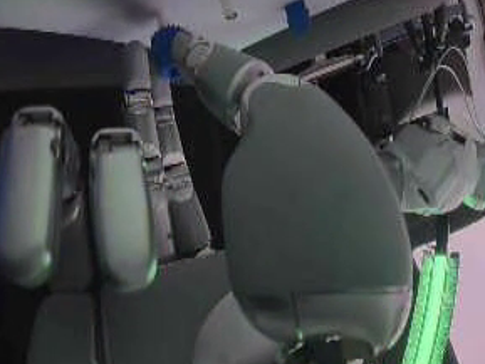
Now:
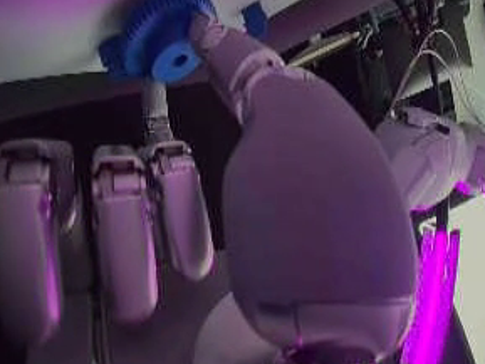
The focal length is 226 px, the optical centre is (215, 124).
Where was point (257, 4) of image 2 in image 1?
[301, 1]
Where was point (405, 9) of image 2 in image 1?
[414, 33]
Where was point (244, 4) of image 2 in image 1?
[286, 1]
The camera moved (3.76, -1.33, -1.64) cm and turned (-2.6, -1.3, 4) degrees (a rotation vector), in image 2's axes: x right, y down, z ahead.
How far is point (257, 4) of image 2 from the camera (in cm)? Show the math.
Same point in image 1: (301, 1)
Lens distortion: too large to triangulate
Depth ≈ 19.6 cm
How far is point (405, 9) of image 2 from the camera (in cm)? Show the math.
Same point in image 1: (414, 33)
Lens distortion: too large to triangulate
Depth ≈ 51.8 cm
